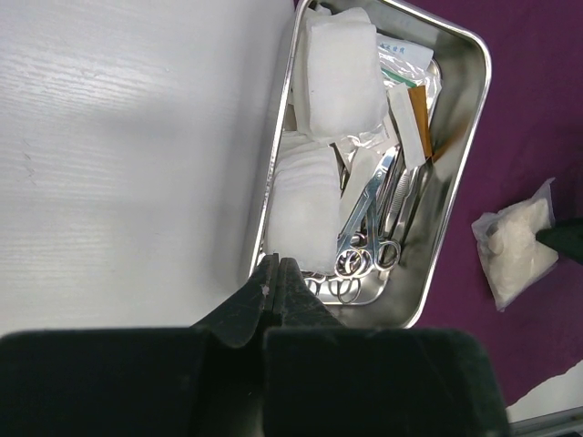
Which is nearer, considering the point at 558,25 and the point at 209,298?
the point at 209,298

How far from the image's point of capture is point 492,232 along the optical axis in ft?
1.192

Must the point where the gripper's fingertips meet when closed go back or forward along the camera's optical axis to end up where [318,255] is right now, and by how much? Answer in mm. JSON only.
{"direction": "forward", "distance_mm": 106}

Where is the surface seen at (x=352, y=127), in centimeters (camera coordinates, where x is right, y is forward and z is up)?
(3.9, 23.7, 6.4)

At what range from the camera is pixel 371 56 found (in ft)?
0.737

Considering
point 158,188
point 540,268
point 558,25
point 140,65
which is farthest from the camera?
point 540,268

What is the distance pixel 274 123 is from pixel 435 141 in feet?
0.510

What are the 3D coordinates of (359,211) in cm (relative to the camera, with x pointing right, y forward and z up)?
(5.3, 29.1, 1.0)

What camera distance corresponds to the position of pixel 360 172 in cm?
27.5

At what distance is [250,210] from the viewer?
0.267 metres

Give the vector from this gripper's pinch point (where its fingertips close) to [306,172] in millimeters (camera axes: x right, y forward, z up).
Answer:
(14, 86, 50)

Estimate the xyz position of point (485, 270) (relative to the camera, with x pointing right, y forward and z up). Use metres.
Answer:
(0.206, 0.382, -0.051)

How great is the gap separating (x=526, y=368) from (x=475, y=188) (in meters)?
0.284

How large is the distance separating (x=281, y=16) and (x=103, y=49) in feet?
0.377

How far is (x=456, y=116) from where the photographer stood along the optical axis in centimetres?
28.4

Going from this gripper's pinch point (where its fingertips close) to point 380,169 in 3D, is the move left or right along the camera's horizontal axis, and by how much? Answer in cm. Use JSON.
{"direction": "right", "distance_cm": 7.5}

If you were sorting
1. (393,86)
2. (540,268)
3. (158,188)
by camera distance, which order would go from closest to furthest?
(158,188) < (393,86) < (540,268)

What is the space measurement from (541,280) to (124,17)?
49.4 centimetres

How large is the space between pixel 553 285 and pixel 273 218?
39.9 centimetres

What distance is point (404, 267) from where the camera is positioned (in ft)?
1.060

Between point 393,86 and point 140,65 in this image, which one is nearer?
point 140,65

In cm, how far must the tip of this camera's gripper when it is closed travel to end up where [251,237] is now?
11.3

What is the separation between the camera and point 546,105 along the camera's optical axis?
35.2 cm

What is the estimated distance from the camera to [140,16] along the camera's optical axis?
0.210 meters

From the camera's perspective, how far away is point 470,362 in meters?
0.032

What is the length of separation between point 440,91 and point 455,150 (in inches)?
2.09

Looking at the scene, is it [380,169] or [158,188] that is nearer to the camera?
[158,188]
